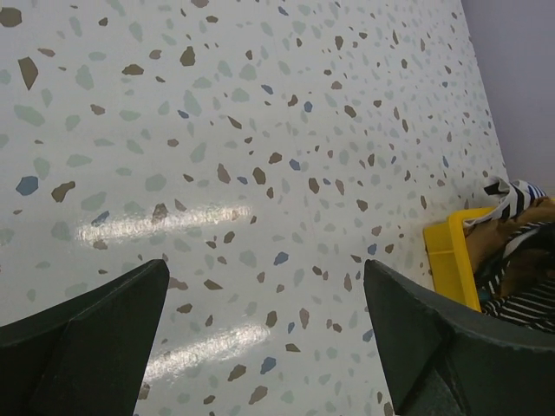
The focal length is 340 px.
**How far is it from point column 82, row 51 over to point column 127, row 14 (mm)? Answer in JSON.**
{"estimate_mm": 60}

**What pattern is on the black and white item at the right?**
Stripes

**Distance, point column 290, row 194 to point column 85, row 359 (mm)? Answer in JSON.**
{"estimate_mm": 298}

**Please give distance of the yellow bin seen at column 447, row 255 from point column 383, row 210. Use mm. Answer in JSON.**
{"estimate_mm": 105}

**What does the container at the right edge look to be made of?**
Plastic, by the look of it

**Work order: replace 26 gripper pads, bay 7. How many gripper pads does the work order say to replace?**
It says to replace 26 gripper pads.

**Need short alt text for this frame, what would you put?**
Gripper over a speckled surface beside a bin

